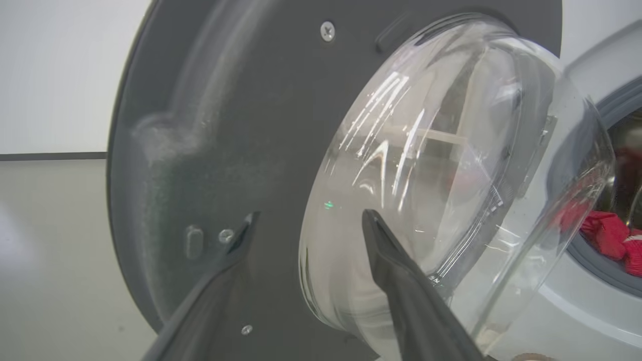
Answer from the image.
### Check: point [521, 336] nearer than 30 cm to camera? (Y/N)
N.

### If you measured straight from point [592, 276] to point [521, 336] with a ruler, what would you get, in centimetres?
17.4 cm.

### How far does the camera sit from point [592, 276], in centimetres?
35.4 cm.

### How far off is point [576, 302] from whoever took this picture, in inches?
14.7 in.

